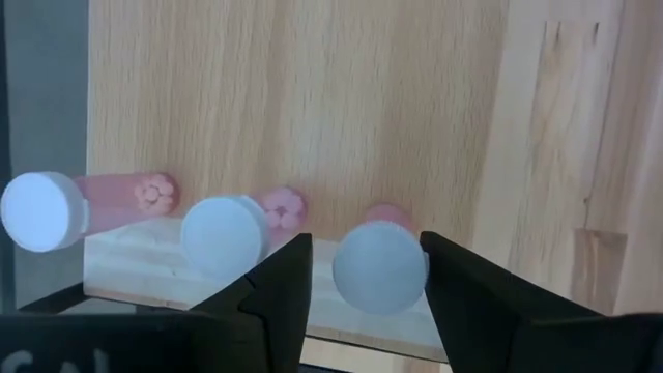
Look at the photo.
Which way, rightward or leftward in the camera's view, must the pink bottle at column 58, row 208 be slid to knock into the cap at column 224, row 238?
=> Rightward
In image pixel coordinates, with x growing rightward, does the pink bottle at column 58, row 208 have a smaller x value than the cap at column 224, row 238?
=> Yes
